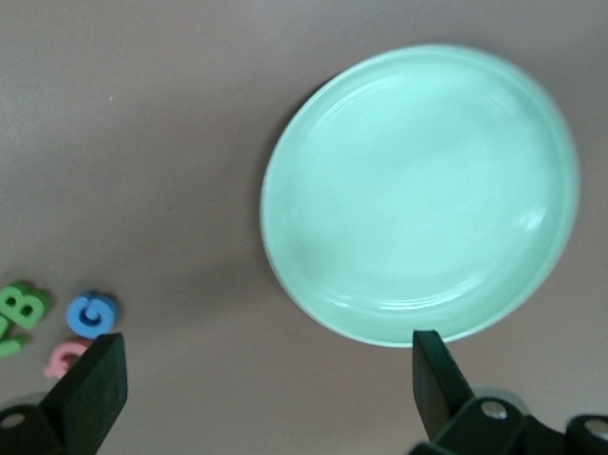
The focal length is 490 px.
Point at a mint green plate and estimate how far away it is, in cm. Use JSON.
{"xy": [421, 191], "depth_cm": 32.5}
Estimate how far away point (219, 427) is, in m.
0.37
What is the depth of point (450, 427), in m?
0.10
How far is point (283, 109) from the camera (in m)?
0.31
